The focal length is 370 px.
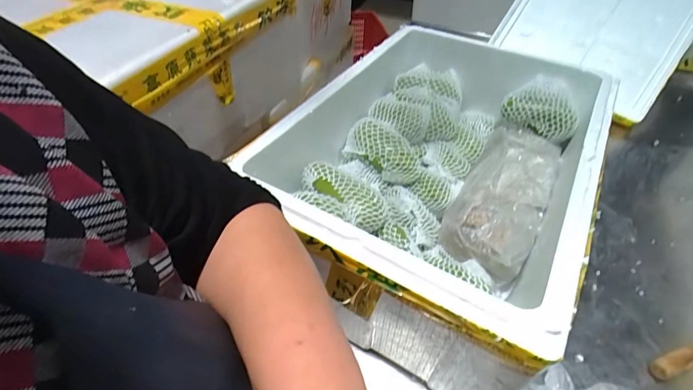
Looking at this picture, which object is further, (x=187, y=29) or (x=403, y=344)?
(x=187, y=29)

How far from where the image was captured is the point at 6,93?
162mm

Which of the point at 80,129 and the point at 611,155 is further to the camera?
the point at 611,155

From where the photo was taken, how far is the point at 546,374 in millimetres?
393

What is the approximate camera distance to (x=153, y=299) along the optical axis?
0.19 meters

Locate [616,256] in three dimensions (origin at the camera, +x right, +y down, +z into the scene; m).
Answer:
(0.431, 0.098, 0.598)

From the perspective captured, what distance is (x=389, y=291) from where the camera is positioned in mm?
353

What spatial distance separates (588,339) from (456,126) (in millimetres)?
392

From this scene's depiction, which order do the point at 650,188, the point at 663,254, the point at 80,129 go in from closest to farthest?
the point at 80,129, the point at 663,254, the point at 650,188

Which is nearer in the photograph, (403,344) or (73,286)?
(73,286)

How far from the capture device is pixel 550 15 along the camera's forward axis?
38.63 inches

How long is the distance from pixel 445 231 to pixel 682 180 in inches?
21.81

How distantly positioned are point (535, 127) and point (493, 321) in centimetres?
45.5

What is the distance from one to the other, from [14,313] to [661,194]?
2.991 ft

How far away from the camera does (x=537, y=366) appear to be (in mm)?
304

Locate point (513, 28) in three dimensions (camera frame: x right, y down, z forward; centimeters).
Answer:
(46.1, -45.8, 103.0)

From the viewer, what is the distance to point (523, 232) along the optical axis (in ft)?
1.58

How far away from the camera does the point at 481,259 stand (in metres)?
0.49

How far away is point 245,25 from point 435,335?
51.9cm

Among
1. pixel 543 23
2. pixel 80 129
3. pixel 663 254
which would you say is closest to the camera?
pixel 80 129

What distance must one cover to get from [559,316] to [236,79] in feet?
2.02

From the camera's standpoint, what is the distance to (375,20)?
1883 millimetres

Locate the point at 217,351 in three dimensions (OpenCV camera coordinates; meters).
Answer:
(-0.074, 0.090, 0.215)
